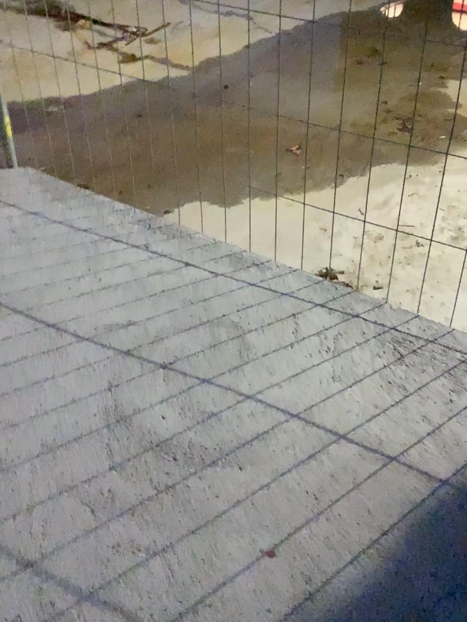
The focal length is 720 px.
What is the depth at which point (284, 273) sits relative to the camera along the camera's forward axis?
2341 mm

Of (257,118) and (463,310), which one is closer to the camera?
(463,310)

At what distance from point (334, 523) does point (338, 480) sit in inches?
4.7

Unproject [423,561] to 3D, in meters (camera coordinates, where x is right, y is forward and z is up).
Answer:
(0.39, 1.52, -0.52)

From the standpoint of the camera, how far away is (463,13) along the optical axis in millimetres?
1687

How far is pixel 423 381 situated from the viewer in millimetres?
1934

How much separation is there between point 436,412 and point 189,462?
638 mm

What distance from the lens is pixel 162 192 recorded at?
10.9ft

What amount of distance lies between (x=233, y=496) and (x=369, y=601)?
376 millimetres

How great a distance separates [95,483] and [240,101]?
9.58 ft

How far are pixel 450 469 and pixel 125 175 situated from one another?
7.47 ft

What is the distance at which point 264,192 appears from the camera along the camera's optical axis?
3284 mm

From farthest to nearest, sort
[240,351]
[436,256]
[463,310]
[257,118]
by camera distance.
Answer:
[257,118], [436,256], [463,310], [240,351]

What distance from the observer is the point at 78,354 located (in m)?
2.09

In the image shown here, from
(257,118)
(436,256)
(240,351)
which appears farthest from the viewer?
(257,118)

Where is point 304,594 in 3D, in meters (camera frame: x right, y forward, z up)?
(0.14, 1.48, -0.57)

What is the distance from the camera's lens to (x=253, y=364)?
2017mm

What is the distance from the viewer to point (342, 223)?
9.91ft

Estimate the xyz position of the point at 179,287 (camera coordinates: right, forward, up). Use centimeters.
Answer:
(-17, 233, 8)

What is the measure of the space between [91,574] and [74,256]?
4.07 ft

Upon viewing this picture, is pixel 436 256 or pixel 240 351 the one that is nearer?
pixel 240 351

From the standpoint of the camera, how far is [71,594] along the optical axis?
1515mm
